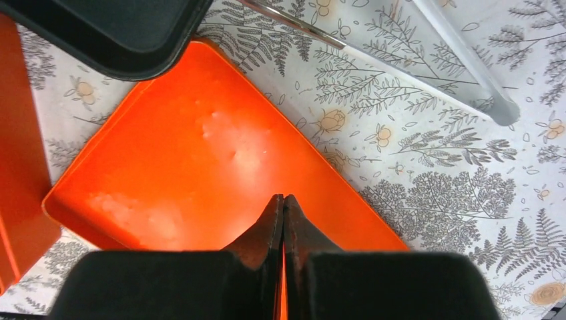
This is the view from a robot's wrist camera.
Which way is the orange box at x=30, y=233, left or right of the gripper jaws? Left.
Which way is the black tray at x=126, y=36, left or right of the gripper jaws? Left.
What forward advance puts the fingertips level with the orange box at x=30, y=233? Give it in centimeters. ~2.0 cm.
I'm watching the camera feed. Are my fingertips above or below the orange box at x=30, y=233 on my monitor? Above.
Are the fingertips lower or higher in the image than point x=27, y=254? Higher.
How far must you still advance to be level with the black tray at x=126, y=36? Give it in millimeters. ~105 mm.
